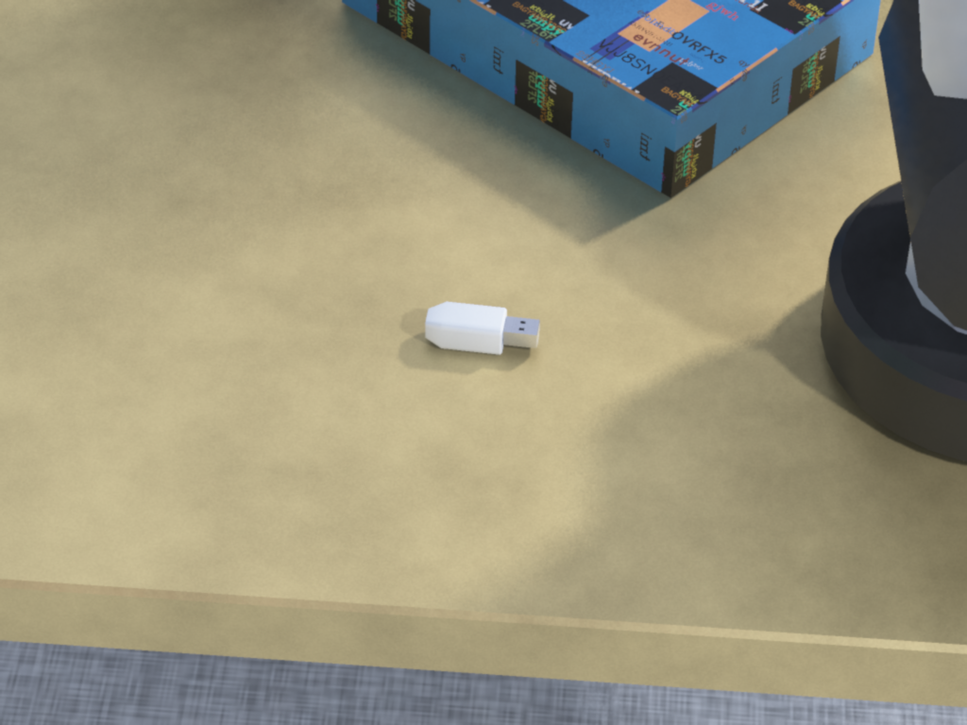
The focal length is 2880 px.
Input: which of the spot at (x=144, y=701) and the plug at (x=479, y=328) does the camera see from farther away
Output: Probably the spot at (x=144, y=701).
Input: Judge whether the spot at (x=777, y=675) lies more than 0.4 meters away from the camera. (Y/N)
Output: Y.
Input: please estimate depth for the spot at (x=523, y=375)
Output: Maybe 1.00 meters.
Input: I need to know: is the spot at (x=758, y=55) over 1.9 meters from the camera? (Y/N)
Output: N.
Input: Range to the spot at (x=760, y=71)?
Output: I'd say 1.07 meters.
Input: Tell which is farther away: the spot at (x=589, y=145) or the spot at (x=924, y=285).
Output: The spot at (x=589, y=145), it's more distant.
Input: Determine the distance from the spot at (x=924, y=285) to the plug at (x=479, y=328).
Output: That's roughly 0.16 meters.
